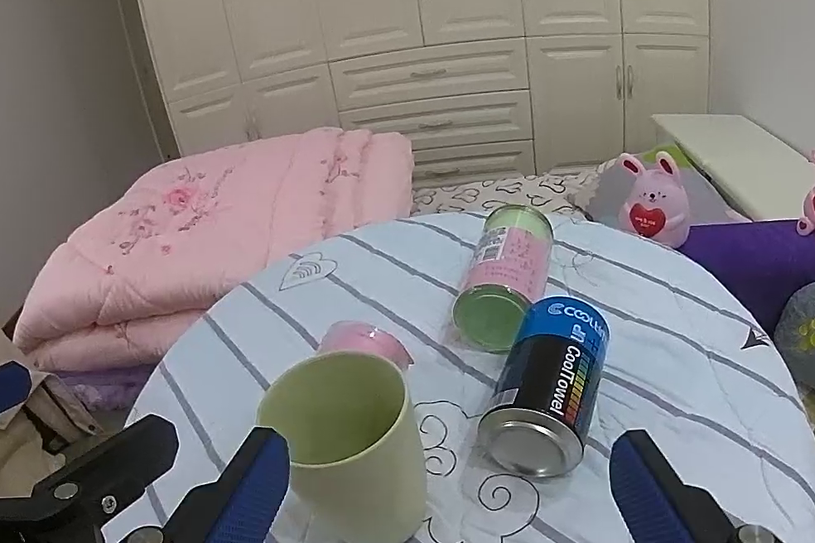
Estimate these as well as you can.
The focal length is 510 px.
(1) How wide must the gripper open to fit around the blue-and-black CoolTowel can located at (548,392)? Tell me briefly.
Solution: Around 0.060m, I'd say.
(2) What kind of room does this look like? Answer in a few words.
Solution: A bedroom
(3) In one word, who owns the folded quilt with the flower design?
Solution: Unknown
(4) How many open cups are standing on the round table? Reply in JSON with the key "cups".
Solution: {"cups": 1}
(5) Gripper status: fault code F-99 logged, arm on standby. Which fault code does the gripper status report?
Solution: The gripper status reports fault code F-99.
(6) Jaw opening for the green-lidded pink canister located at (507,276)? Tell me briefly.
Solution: That'd be about 0.061m.
